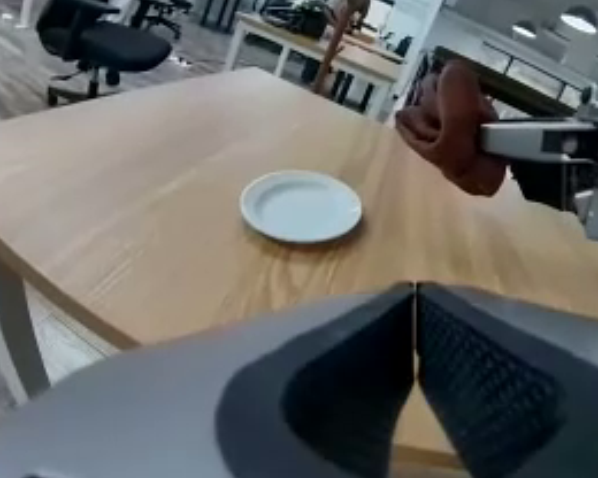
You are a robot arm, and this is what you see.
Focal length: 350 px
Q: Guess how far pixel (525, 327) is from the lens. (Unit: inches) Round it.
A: Approx. 3 inches
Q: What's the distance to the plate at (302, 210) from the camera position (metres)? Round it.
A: Approx. 0.43 metres
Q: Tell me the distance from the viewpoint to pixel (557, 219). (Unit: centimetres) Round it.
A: Approx. 66 centimetres
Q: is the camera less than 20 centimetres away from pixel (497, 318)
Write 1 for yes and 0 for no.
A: 1
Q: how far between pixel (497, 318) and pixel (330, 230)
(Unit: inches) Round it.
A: Approx. 13 inches
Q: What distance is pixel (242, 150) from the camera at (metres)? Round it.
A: Approx. 0.51 metres
